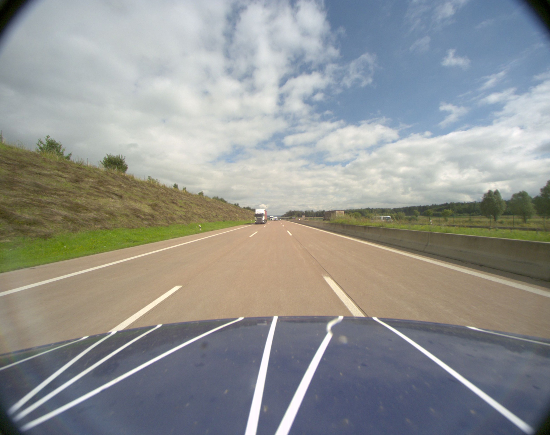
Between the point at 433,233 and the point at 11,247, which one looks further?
the point at 11,247

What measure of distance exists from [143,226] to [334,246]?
66.6ft

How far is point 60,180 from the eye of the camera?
62.5 ft

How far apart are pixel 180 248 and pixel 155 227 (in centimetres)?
1378

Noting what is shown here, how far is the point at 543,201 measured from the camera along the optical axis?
1967 inches

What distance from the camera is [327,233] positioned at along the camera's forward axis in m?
18.7

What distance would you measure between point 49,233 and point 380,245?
2023 centimetres

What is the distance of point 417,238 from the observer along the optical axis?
8.18 metres

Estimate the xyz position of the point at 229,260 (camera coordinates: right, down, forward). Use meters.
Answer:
(-1.91, 1.65, 7.88)

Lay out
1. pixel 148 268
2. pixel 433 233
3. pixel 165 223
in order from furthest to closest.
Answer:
pixel 165 223
pixel 433 233
pixel 148 268

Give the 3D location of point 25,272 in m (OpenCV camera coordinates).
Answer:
(-8.90, 1.89, 6.87)

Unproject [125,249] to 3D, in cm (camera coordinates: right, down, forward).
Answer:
(-904, 179, 1161)

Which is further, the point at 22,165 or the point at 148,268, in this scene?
the point at 22,165

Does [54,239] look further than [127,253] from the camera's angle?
Yes

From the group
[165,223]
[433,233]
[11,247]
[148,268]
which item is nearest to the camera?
[148,268]

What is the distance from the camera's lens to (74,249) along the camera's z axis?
11673mm

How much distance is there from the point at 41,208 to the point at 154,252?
444 inches

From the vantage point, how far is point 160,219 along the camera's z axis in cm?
2550

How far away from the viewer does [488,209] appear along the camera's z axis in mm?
64161

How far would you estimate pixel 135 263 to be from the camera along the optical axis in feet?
25.4

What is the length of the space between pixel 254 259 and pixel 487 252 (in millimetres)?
7323

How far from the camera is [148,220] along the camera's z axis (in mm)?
22850

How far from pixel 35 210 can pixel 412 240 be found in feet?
76.3
